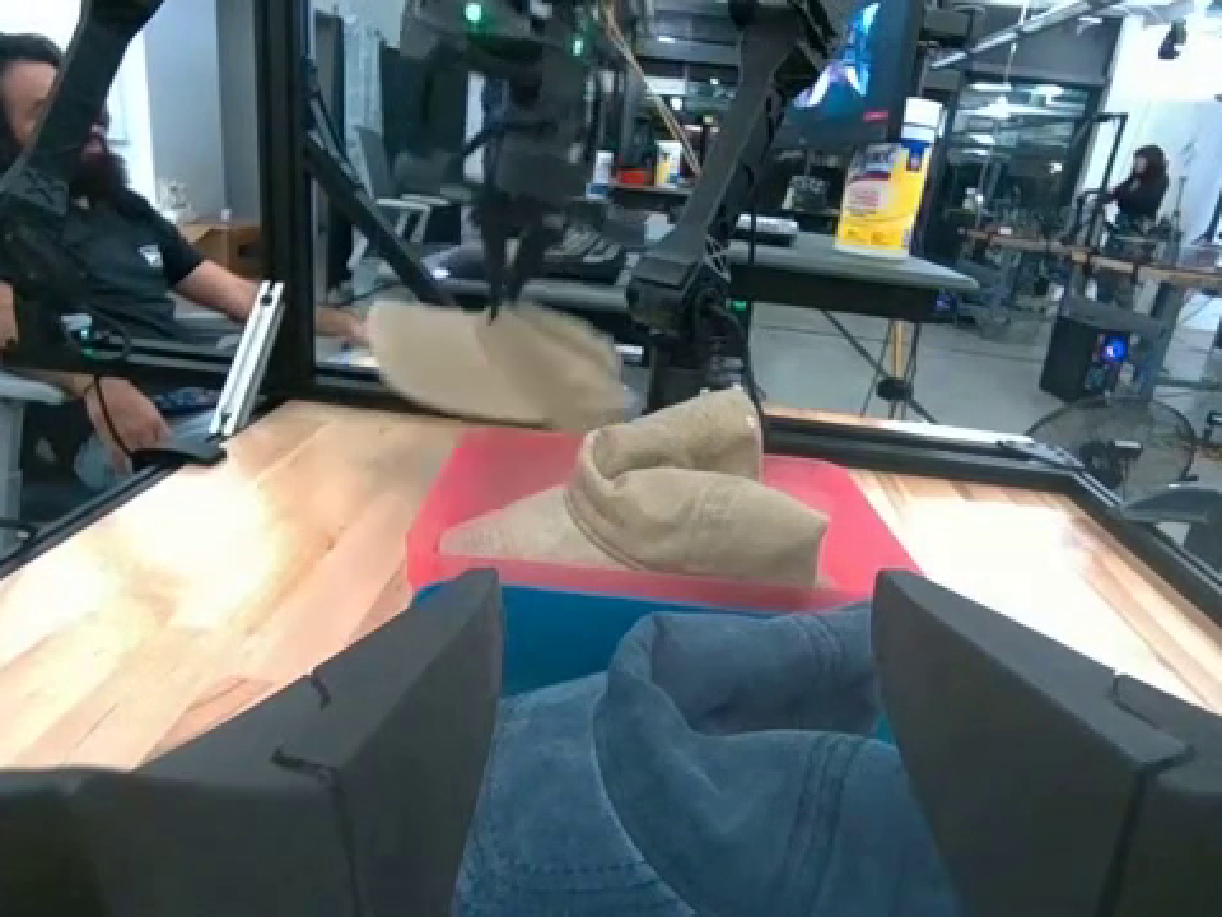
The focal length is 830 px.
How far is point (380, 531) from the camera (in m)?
0.542
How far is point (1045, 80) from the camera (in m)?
4.648
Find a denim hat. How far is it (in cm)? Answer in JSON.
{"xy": [693, 790], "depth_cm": 23.3}
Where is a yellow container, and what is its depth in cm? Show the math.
Location: (887, 177)
Edge pixels: (852, 167), (921, 183)
Apparent span = sqrt((921 - 852)**2 + (183 - 167)**2) = 71 px
Physical span ~ 9.8 cm
Depth = focal length * physical span / apparent span = 830 * 9.8 / 71 = 114.6 cm
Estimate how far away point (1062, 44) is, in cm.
459.8
